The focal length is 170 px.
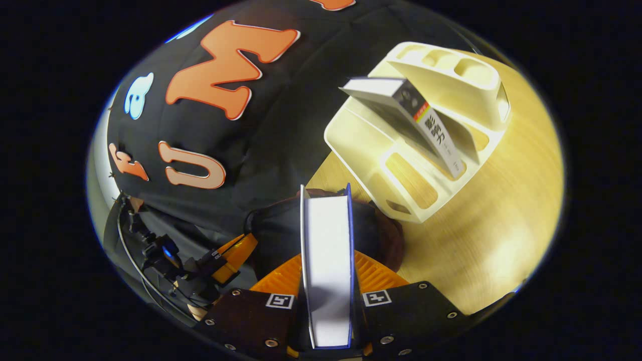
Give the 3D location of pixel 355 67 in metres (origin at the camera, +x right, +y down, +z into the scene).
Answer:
(0.112, -0.439, 0.382)

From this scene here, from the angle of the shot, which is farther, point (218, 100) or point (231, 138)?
point (231, 138)

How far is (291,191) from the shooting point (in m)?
0.773

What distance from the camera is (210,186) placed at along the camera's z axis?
567 millimetres

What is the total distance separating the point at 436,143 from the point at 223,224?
0.956 m

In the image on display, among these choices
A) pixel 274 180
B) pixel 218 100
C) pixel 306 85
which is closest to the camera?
pixel 218 100

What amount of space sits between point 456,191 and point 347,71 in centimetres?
49.3

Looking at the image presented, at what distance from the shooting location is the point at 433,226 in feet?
0.850

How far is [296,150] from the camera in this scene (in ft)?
1.938

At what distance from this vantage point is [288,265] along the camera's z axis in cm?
10.8

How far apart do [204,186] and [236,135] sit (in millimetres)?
314

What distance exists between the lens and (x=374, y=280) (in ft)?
0.268

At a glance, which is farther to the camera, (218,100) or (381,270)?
(218,100)

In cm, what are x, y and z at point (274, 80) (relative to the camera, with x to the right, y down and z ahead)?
(-13.3, -33.2, 34.8)

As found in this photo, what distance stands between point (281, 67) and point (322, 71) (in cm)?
12.7

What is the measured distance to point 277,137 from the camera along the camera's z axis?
51.7 cm

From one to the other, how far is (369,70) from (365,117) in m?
0.299

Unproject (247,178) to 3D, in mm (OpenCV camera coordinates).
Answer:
(-308, -28, 611)

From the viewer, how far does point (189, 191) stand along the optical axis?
1.815 feet

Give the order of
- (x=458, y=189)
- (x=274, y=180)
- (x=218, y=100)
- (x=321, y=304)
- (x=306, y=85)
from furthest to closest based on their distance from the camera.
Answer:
1. (x=274, y=180)
2. (x=306, y=85)
3. (x=218, y=100)
4. (x=458, y=189)
5. (x=321, y=304)

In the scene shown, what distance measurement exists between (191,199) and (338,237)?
80.9 centimetres

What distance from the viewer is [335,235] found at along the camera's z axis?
0.103 metres

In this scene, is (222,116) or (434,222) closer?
(434,222)
